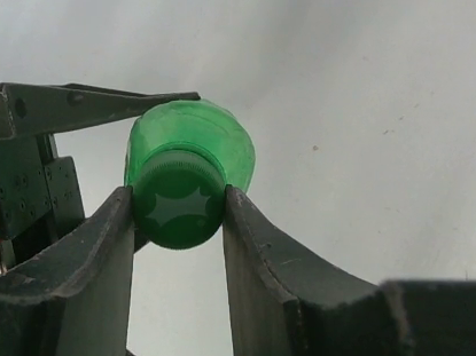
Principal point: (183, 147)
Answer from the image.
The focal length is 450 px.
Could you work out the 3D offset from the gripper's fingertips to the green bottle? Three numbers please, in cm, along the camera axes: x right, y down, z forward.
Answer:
(0.3, -1.6, -0.7)
